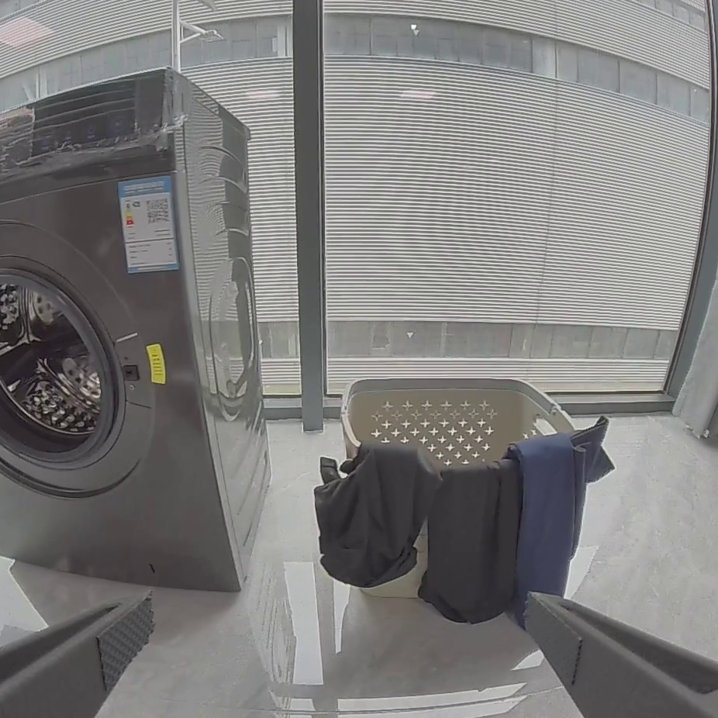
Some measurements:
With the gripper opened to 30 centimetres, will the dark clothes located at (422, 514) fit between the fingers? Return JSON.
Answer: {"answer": true}
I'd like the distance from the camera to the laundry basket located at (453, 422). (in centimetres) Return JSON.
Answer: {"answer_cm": 80.0}
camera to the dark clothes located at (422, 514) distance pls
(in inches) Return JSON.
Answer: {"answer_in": 21.8}
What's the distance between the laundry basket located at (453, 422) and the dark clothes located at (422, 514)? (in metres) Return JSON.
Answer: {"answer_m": 0.298}
